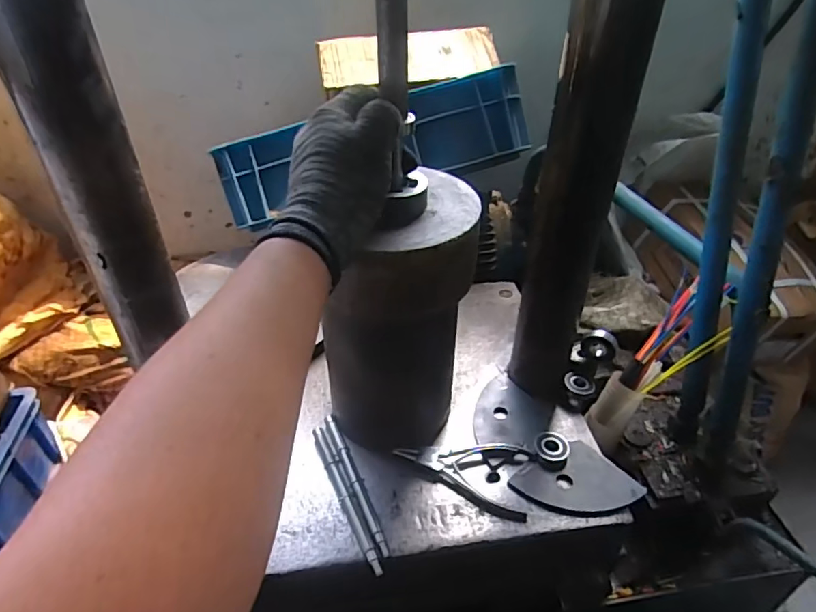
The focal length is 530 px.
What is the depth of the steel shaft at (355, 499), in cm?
50.5
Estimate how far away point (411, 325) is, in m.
0.45
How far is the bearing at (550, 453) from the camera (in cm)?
54.1
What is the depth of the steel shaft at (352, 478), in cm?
52.0
